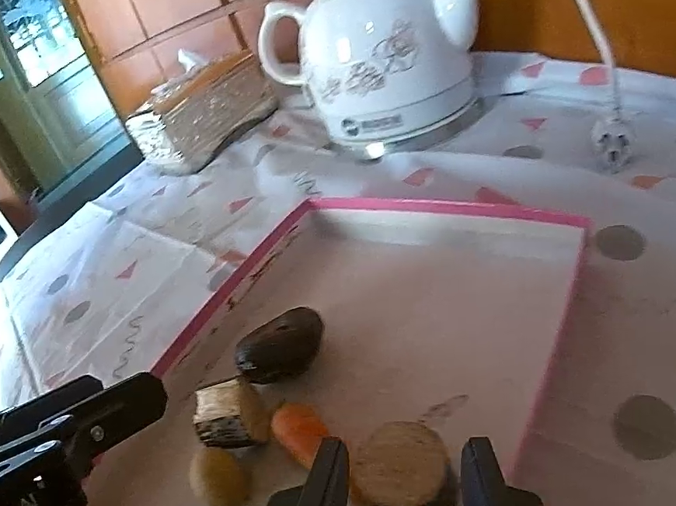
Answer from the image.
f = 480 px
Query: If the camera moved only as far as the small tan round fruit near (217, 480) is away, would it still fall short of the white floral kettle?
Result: Yes
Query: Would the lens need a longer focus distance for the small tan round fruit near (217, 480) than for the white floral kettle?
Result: No
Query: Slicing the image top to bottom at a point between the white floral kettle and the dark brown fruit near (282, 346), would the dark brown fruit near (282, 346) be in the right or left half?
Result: Left
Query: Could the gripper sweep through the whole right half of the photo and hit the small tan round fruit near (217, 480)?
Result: No
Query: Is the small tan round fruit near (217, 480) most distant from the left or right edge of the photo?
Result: Right
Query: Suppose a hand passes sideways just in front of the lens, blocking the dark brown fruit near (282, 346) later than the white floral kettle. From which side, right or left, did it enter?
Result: Right
